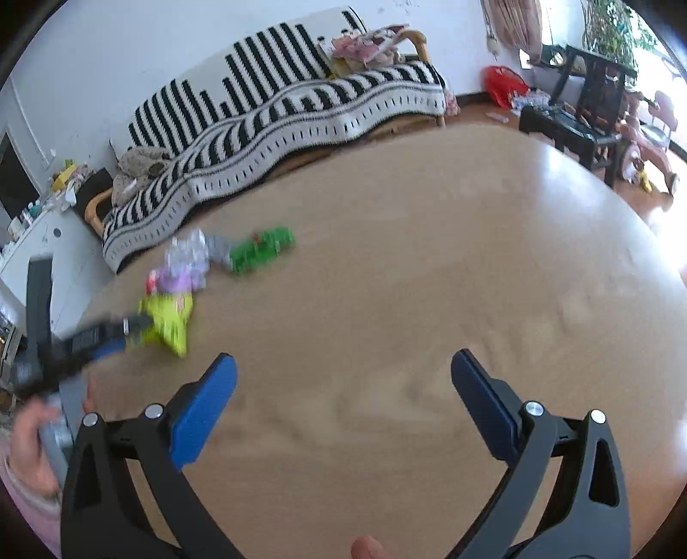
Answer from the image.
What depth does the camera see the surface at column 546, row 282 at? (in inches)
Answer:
6.7in
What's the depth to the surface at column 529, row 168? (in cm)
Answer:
26.1cm
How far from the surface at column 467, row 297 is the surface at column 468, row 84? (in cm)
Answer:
217.7cm
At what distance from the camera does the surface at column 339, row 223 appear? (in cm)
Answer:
29.6cm
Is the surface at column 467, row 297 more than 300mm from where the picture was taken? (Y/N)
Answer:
N
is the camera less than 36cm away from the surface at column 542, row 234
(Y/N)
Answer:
Y
